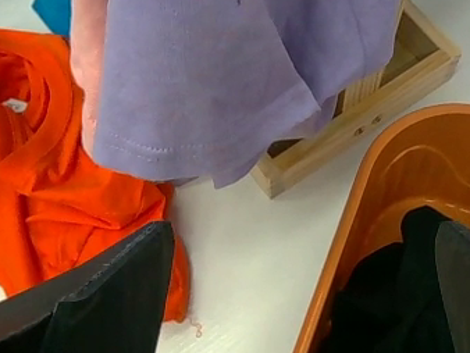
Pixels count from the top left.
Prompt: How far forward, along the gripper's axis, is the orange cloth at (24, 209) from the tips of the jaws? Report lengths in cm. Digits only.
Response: 18.1

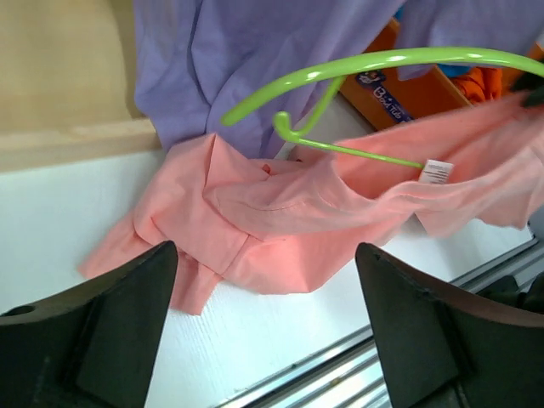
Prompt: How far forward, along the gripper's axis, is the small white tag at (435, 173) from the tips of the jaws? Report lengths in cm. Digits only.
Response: 13.1

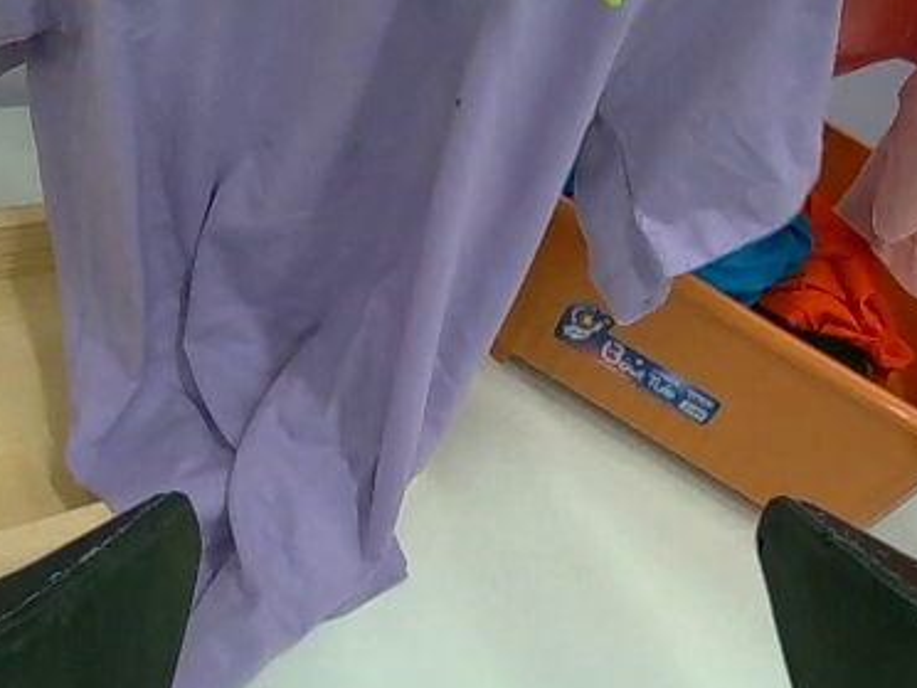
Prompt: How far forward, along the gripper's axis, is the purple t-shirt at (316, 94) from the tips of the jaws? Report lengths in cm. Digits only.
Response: 33.3

